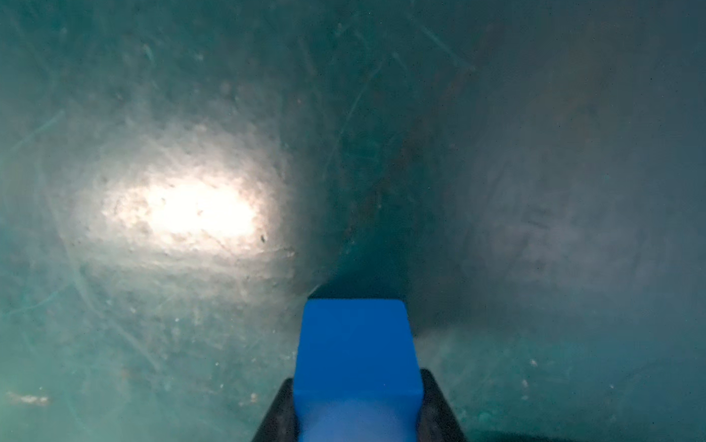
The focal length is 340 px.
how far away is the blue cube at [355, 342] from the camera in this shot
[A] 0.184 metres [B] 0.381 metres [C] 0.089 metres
[C] 0.089 metres
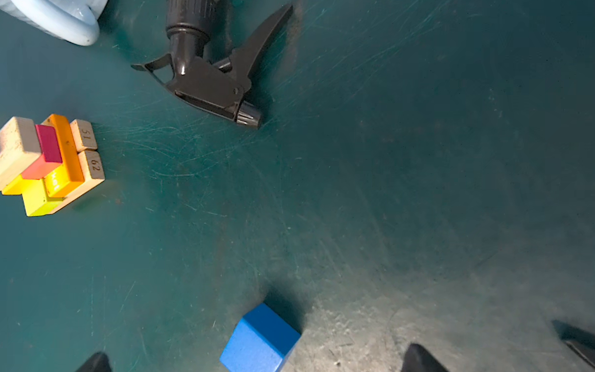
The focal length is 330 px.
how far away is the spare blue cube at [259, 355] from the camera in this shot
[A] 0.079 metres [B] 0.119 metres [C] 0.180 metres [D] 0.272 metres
[C] 0.180 metres
